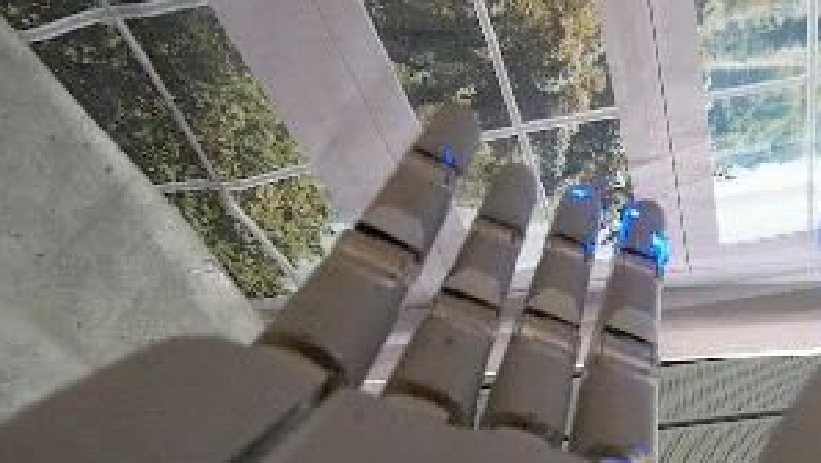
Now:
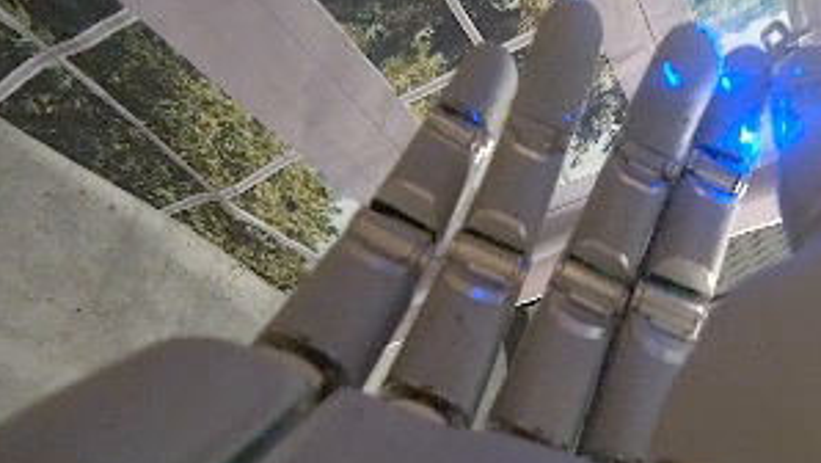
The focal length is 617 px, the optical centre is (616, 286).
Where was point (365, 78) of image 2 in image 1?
[399, 116]
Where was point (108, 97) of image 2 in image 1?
[149, 66]
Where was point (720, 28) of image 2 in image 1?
[732, 160]
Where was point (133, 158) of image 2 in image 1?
[149, 128]
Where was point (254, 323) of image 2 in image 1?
[212, 321]
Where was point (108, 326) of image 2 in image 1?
[65, 280]
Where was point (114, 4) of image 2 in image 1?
out of view
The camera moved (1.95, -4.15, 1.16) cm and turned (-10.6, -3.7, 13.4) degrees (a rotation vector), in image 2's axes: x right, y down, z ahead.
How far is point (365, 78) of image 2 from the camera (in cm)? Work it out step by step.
Same point in image 1: (399, 116)
Lens distortion: small, but non-square pixels can throw off triangulation
Estimated depth ≈ 67.5 cm
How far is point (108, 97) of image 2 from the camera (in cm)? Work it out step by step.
Same point in image 1: (149, 66)
Lens distortion: small, but non-square pixels can throw off triangulation
Estimated depth ≈ 66.0 cm
